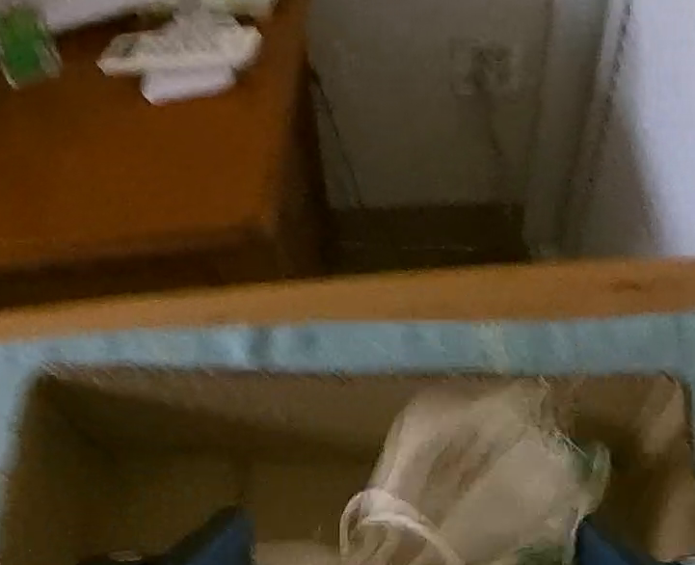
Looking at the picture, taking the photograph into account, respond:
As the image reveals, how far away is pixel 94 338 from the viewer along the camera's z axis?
1.116ft

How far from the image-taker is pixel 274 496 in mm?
272

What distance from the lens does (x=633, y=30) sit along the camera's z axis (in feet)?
2.217

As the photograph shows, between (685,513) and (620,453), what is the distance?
4.8cm

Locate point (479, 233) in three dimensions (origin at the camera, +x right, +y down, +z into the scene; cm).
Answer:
(19.1, -7.2, 104.1)

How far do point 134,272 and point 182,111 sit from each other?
0.460 feet

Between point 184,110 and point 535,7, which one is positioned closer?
point 184,110

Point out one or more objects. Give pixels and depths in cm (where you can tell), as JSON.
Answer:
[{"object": "wooden nightstand", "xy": [56, 181], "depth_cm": 51.2}, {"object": "open cardboard box", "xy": [133, 457], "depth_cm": 27.9}, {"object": "cream drawstring pouch", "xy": [470, 518]}]

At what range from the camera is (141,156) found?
20.37 inches

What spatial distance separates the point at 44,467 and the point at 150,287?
0.892 ft

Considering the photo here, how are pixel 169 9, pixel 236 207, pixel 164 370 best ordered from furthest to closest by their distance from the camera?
pixel 169 9 → pixel 236 207 → pixel 164 370

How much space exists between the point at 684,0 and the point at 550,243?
0.532m

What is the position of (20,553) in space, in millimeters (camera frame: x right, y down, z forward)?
(-112, 88, 213)

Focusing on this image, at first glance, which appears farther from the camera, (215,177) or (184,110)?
(184,110)

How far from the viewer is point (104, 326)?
1.131 ft

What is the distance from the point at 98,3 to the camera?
625 millimetres

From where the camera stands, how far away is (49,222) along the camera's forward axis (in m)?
0.483

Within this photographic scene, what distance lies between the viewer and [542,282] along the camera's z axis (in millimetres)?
336
